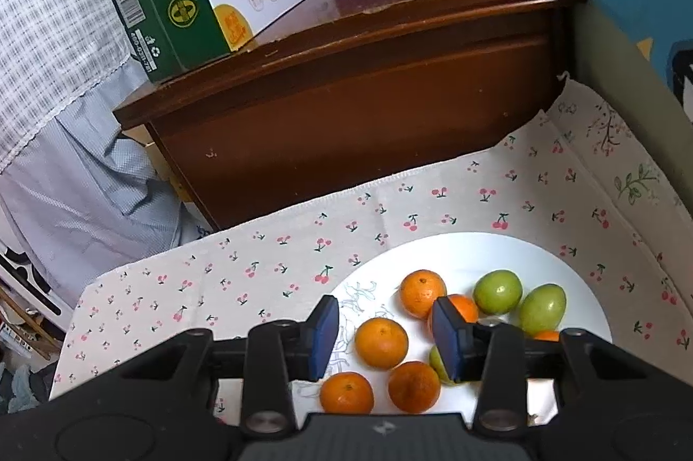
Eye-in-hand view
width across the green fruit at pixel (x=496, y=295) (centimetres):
3.1
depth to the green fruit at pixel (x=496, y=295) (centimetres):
23.8
